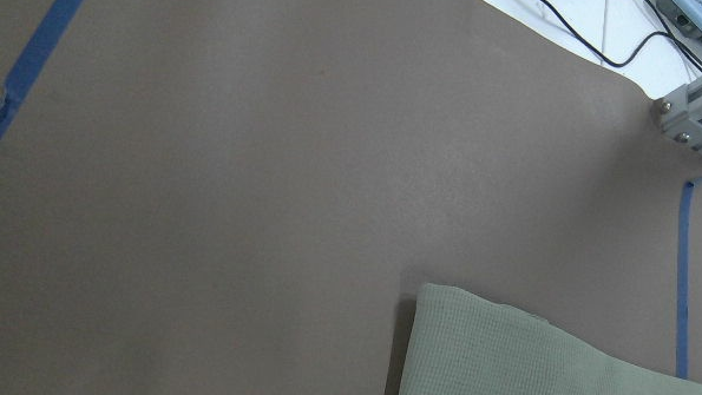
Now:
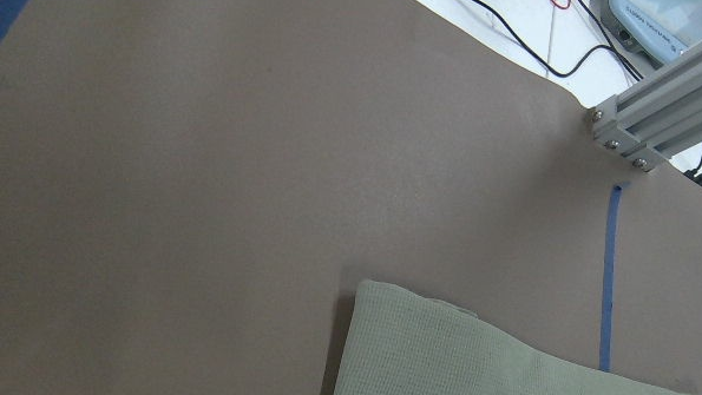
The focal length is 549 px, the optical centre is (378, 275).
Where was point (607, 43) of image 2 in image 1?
[663, 29]
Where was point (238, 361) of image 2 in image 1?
[300, 371]
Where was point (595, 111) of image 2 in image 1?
[663, 102]
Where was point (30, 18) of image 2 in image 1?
[86, 25]
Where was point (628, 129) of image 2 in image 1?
[700, 120]
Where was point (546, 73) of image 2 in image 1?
[601, 63]
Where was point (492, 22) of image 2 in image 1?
[543, 13]
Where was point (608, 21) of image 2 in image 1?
[664, 6]
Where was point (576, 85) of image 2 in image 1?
[633, 75]
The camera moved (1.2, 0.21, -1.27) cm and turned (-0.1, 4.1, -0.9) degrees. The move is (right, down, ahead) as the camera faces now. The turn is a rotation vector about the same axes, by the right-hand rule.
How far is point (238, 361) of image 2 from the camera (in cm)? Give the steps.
Same point in image 1: (300, 371)
Lens distortion: small
With the camera's turn undone = (300, 371) rotated by (0.1, -4.1, 0.9) degrees = (258, 370)
Parallax in x = 258 - 238 = 20 px
Pixels from centre = 258 - 378 = -120 px
Depth = (focal length * move right - pixels from centre * move ahead) / parallax = (549 * 1.2 - (-120) * (-1.27)) / 20 = (658.8 - 152.4) / 20 = 506.4 / 20 = 25.3 cm
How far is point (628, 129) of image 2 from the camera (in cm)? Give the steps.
Same point in image 1: (700, 120)
Lens distortion: small
With the camera's turn undone = (700, 120) rotated by (0.1, -4.1, 0.9) degrees = (652, 129)
Parallax in x = 652 - 628 = 24 px
Pixels from centre = 652 - 378 = 274 px
Depth = (focal length * move right - pixels from centre * move ahead) / parallax = (549 * 1.2 - 274 * (-1.27)) / 24 = (658.8 - (-347.98)) / 24 = 1006.78 / 24 = 41.9 cm
